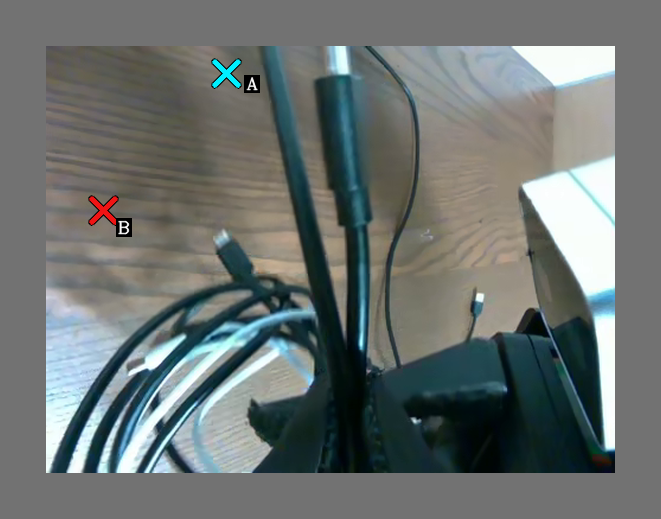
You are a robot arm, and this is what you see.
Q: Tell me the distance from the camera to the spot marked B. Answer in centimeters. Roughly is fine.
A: 22 cm
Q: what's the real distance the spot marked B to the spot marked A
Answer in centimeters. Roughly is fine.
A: 13 cm
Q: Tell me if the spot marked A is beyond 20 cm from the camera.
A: yes
